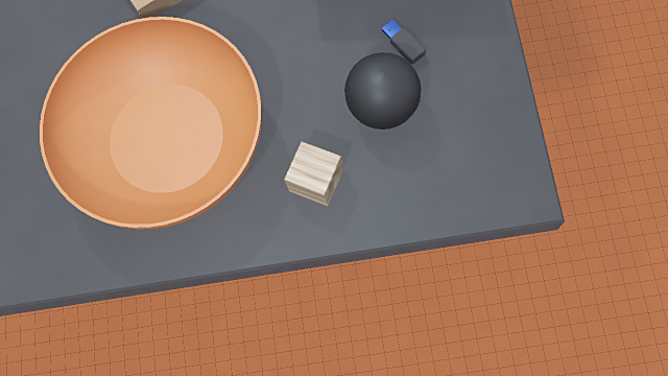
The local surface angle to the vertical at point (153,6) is 1°.
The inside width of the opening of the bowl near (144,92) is 0.159 metres.
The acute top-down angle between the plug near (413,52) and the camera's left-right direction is 51°.
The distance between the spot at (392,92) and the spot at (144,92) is 0.204 metres.
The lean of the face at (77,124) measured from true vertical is 48°.
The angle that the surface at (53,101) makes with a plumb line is 11°.
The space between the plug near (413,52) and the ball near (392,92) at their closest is 0.018 metres.
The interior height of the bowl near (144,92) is 0.041 metres.
